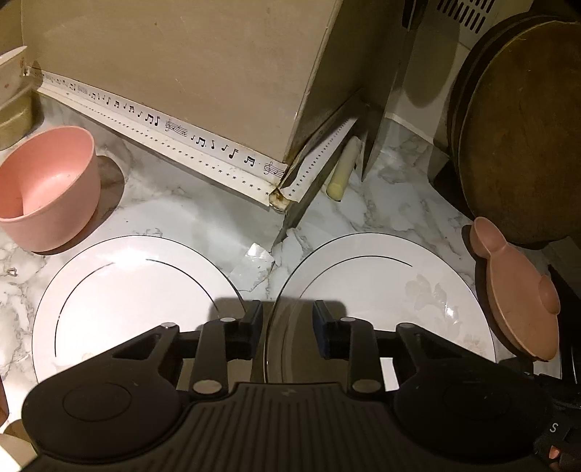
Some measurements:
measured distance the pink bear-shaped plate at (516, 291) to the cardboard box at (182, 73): 17.6 inches
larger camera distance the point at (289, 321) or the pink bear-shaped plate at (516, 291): the pink bear-shaped plate at (516, 291)
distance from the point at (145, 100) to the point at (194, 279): 5.8 inches
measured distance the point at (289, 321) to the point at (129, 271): 4.8 inches
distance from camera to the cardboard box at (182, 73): 5.7 inches
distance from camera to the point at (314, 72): 4.7 inches
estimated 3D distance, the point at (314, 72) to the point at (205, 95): 3.0 inches
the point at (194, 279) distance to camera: 7.1 inches
